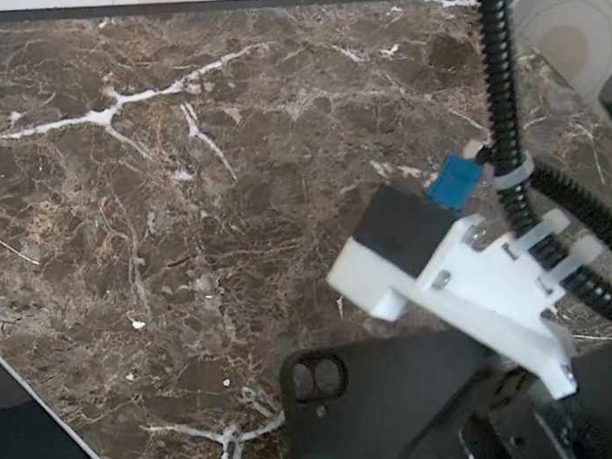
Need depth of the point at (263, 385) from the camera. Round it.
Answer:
Maybe 33 centimetres.
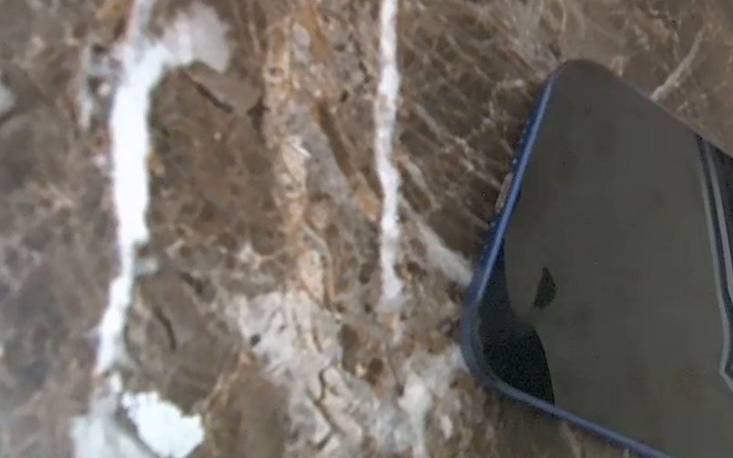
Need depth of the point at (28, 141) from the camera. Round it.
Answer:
Maybe 11 centimetres.
